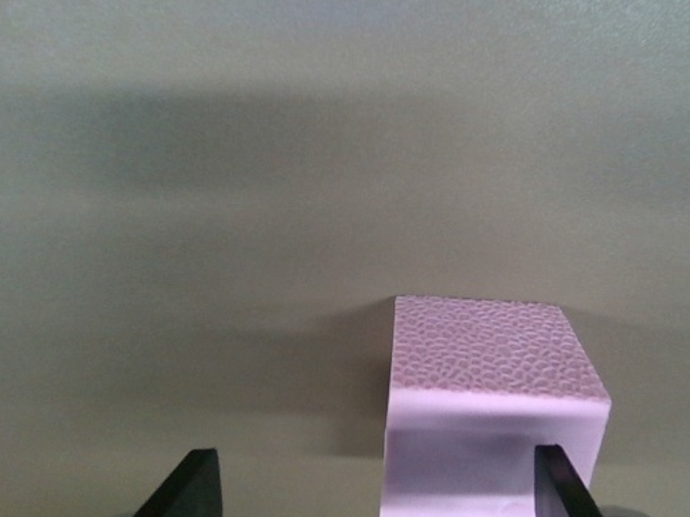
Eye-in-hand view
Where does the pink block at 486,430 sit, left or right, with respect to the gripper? right
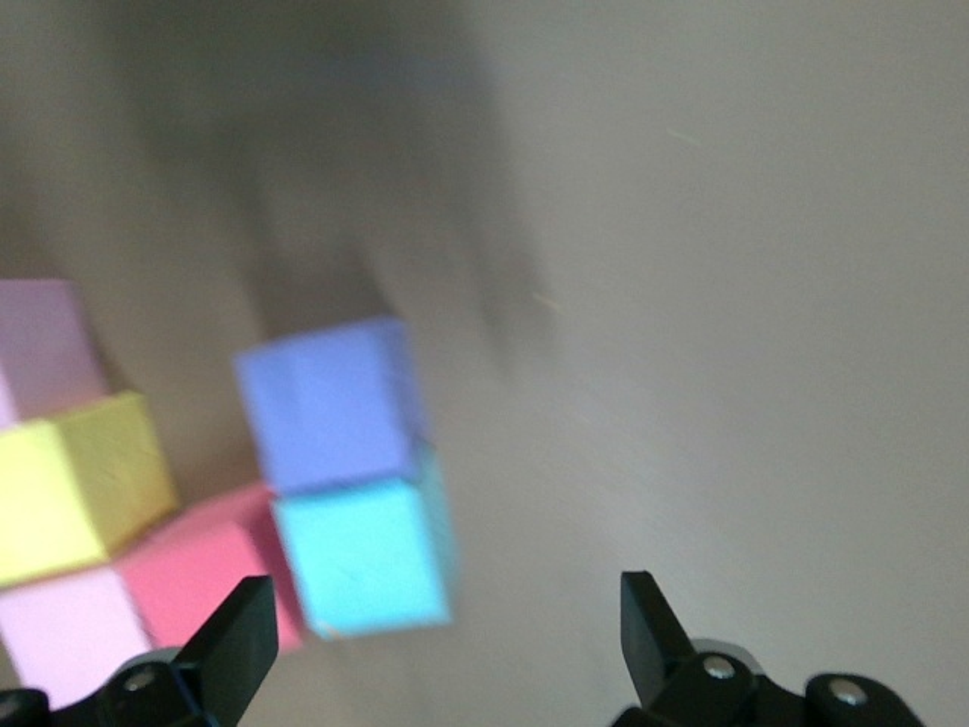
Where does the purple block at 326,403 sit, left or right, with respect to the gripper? left
